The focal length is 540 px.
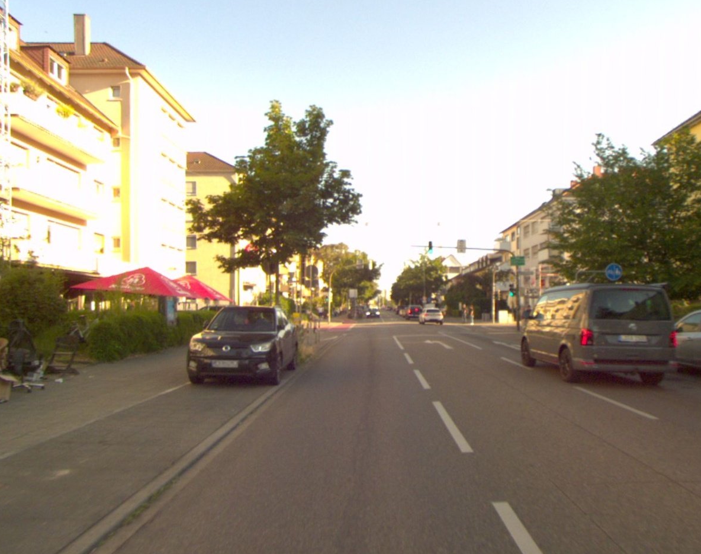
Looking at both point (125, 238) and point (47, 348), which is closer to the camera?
point (47, 348)

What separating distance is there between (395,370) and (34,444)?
8.84 metres

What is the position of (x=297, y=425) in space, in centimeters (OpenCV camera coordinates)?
(-84, 216, 775)

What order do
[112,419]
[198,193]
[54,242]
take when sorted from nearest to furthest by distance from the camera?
[112,419]
[54,242]
[198,193]

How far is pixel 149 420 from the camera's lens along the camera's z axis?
7.92m

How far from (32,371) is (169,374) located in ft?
10.1

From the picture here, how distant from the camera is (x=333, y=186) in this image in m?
13.9

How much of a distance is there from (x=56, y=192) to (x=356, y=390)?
18.6 m

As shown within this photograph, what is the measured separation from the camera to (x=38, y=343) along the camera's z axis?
551 inches

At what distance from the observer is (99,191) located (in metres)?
29.5

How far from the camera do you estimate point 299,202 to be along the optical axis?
43.8ft

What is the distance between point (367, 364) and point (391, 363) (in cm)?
69

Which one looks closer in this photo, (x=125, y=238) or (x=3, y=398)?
(x=3, y=398)

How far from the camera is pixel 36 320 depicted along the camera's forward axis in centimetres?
1382

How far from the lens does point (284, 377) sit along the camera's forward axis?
1277cm

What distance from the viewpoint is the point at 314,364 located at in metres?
15.9

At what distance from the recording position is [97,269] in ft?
76.0

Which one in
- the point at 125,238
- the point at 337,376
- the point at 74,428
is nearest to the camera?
the point at 74,428

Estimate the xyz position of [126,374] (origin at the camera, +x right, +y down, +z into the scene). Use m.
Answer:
(-5.40, 2.32, 12.83)

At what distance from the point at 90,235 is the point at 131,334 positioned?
15.0 metres

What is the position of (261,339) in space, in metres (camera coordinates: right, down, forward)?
(-1.90, 1.28, 10.92)

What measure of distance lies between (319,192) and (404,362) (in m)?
5.35
